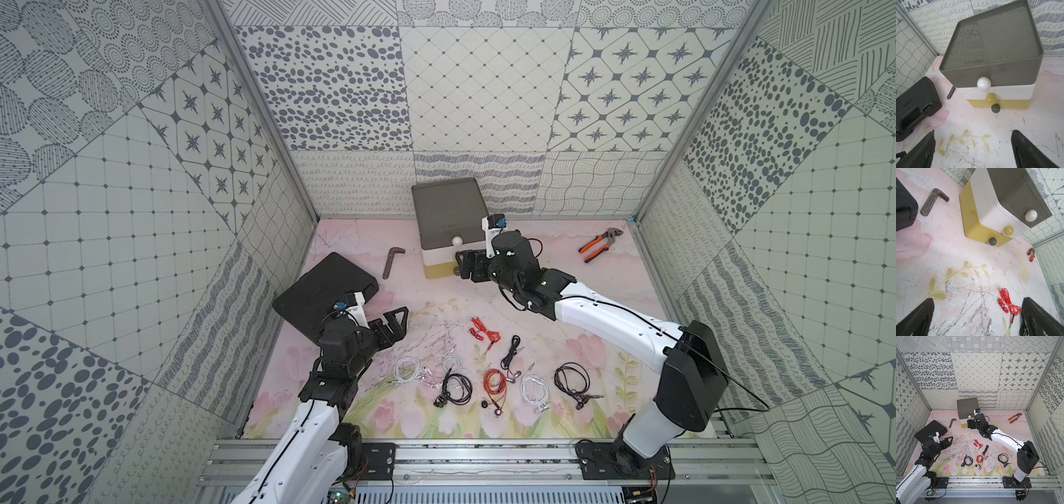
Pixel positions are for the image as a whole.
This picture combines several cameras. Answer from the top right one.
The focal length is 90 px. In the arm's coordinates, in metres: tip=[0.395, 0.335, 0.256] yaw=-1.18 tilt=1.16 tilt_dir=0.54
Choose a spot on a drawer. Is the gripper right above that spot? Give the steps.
Drawer: at (992, 70)
Where the gripper would land: (1000, 152)
Offset right in the image ≈ 0.026 m, after correcting for the viewing angle (in raw pixels, the point is left of the landing spot)
Offset up in the image ≈ 0.105 m
Image right, in the arm's axes = (cos(yaw), sin(yaw)) = (cos(-1.18), sin(-1.18)) = (0.381, -0.925)
Image up, in the arm's axes = (-sin(yaw), cos(yaw)) = (0.925, 0.381)
Move = offset right × image right + offset up × image up = 0.026 × (0.381, -0.925) + 0.105 × (0.925, 0.381) = (0.107, 0.016) m
New position = tip + move = (0.395, 0.335) + (0.107, 0.016) = (0.502, 0.351) m
Length of the move = √(0.107² + 0.016²) = 0.108 m
Lined up (within 0.02 m)? 0.108 ≥ 0.02, so no
